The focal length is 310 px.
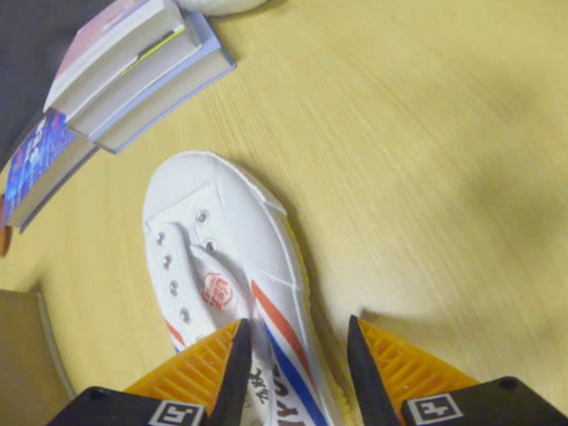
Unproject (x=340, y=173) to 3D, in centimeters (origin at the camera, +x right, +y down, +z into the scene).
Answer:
(3.6, -2.9, 19.4)

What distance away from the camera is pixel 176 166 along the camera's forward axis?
7.70 inches

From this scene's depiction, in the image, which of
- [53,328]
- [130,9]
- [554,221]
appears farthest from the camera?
[53,328]

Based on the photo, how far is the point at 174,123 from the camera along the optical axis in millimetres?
268

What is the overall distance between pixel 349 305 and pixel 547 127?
19.3cm

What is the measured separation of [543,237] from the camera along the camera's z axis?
0.444ft

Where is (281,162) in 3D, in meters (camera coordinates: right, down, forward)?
(-0.002, -0.040, 0.212)

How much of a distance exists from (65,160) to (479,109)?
0.43 metres

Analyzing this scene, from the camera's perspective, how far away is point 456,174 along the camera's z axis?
0.17 meters

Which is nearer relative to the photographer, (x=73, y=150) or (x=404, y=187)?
(x=404, y=187)

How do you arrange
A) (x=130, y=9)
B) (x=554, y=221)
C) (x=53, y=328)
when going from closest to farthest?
(x=554, y=221) < (x=130, y=9) < (x=53, y=328)

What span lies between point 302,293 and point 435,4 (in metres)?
0.30

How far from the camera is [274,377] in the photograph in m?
0.13

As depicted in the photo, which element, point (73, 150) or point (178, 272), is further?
point (73, 150)

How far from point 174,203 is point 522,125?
23.9cm

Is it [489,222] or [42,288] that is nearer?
[489,222]

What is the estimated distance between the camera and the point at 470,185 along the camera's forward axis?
0.16 meters

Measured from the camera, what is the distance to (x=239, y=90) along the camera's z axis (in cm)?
24.8

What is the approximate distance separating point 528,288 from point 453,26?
240 mm

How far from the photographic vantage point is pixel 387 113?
0.630ft

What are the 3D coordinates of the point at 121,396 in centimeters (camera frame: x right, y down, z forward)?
(-5.0, 6.3, 6.8)

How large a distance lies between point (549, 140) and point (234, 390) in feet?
0.78

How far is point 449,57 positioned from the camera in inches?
7.20
